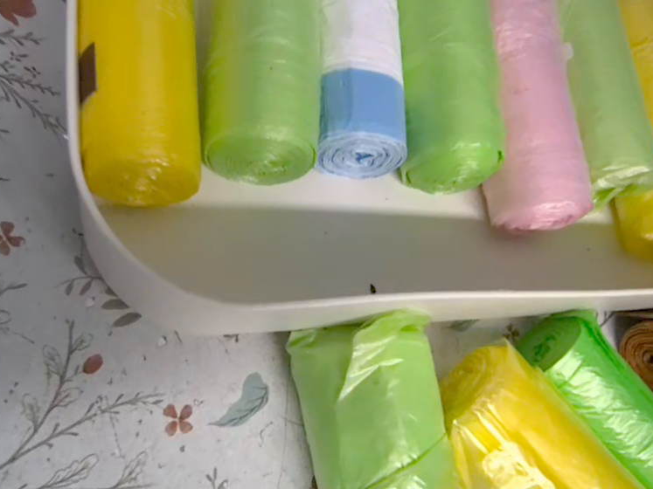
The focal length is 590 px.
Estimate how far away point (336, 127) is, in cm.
25.0
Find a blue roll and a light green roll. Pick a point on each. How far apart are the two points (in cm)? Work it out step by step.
Blue roll: pixel (364, 113), depth: about 24.9 cm
Light green roll: pixel (614, 124), depth: about 30.4 cm
Difference in the image plane: about 13.5 cm
Depth difference = 30.4 - 24.9 = 5.5 cm
Total distance = sqrt(difference in the image plane^2 + depth difference^2) = sqrt(13.5^2 + 5.5^2) = 14.6 cm
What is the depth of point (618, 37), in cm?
32.1
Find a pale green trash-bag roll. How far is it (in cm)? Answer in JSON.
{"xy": [364, 372], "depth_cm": 22.6}
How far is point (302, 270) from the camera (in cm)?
26.7
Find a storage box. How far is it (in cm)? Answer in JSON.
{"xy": [311, 251], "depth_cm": 27.1}
